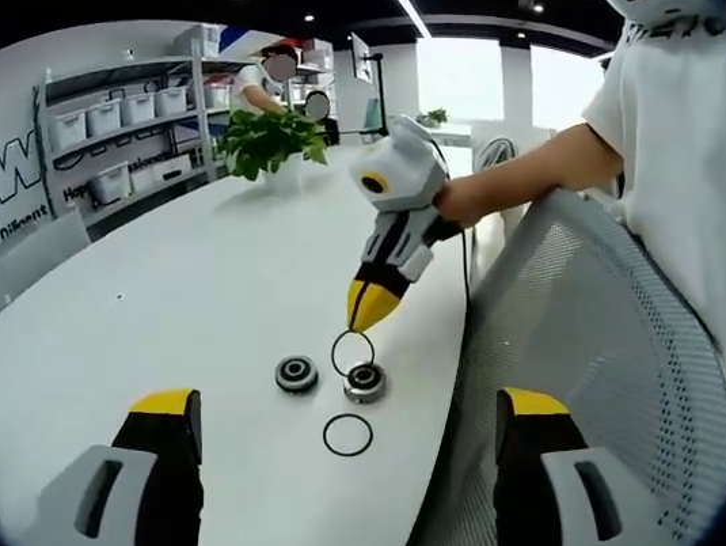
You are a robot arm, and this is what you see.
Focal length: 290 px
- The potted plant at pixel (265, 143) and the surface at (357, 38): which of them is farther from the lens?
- The surface at (357, 38)
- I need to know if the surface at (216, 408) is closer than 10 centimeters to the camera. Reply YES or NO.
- NO
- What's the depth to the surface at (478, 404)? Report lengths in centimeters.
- ~24.4 centimeters
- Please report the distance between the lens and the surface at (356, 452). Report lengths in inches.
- ~8.3 inches
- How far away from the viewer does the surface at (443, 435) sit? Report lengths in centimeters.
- ~22.4 centimeters
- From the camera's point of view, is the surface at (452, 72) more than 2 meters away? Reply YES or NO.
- YES
